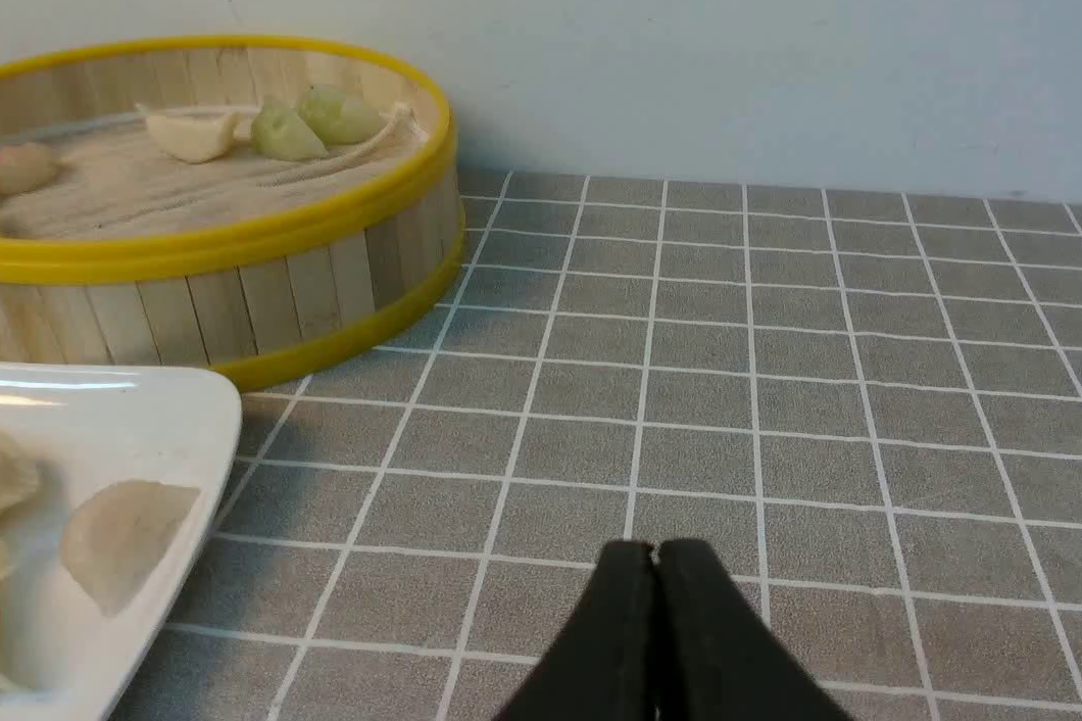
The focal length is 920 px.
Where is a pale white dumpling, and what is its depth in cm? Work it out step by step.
Location: (119, 530)
Endpoints: (81, 586), (155, 482)
Size in the image = sqrt((155 - 81)^2 + (586 - 482)^2) = 128 px
True size ≈ 3.8 cm
Distance from the camera = focal length * true size / size in the image = 920 * 3.8 / 128 = 27.3 cm
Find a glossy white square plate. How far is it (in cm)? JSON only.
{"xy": [110, 426], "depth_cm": 33.8}
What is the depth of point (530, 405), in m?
0.38
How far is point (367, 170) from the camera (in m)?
0.51
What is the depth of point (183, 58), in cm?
55.3
